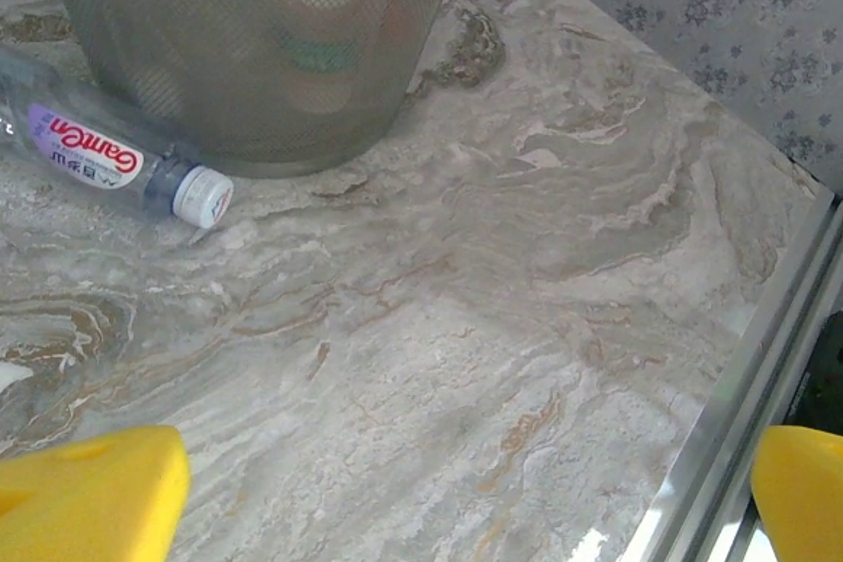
* **the aluminium rail at column 781, row 375 distance from lens:** 42 centimeters
* **the bin at column 238, row 26 left/right of gripper:** left
* **hand-cam up/down offset from the tool axis to the bin at column 238, row 26:** up 5 centimeters
* **the aluminium rail at column 781, row 375 offset from gripper (L/R):** right 23 centimeters
* **the bin at column 238, row 26 approach depth from fingertips:** 22 centimeters
